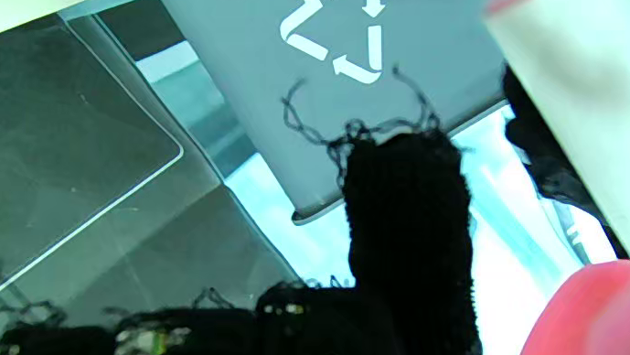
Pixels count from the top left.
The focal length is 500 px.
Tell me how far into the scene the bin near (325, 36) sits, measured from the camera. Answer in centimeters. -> 35.9 centimeters
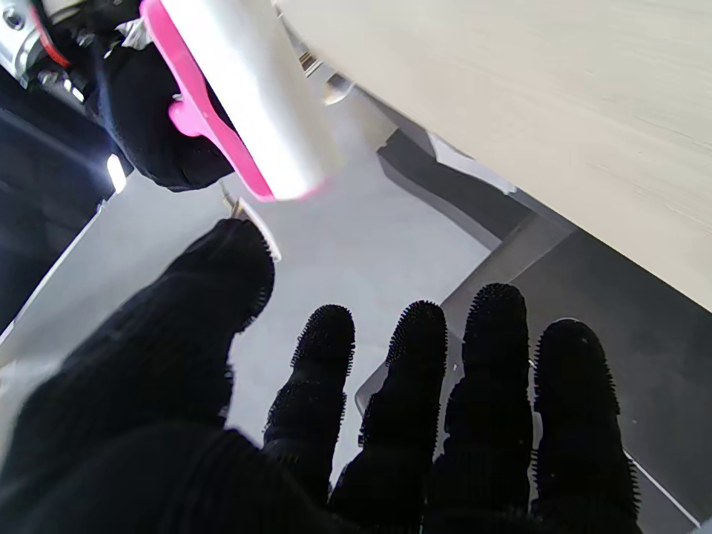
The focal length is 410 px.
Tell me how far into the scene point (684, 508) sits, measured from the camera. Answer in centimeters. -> 37.0 centimeters
